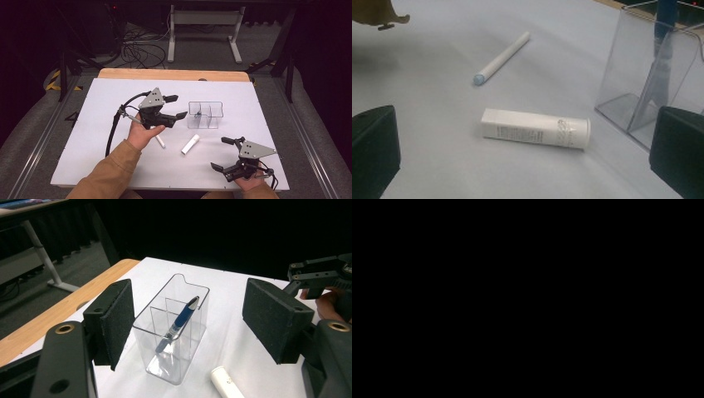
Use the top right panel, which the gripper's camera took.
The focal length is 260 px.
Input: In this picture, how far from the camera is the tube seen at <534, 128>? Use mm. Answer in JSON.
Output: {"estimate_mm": 208}
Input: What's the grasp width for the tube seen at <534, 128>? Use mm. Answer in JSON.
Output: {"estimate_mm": 25}
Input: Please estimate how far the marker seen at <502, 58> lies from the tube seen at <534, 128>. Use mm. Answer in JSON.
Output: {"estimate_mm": 140}
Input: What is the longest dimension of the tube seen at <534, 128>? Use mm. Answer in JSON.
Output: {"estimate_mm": 88}
